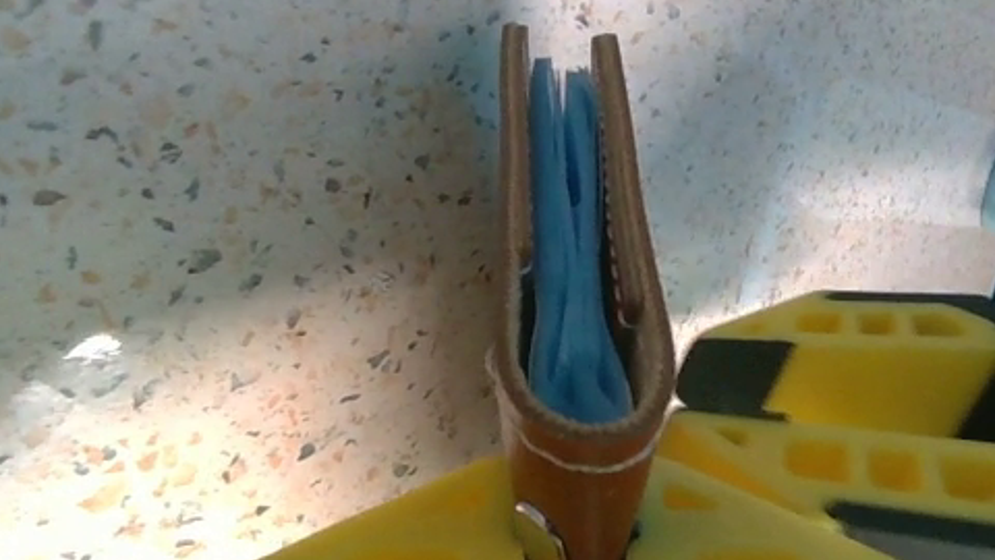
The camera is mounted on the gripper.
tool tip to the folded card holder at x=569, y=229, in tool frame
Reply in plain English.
To get to the folded card holder at x=569, y=229: 1 mm left, 32 mm up and 8 mm forward.
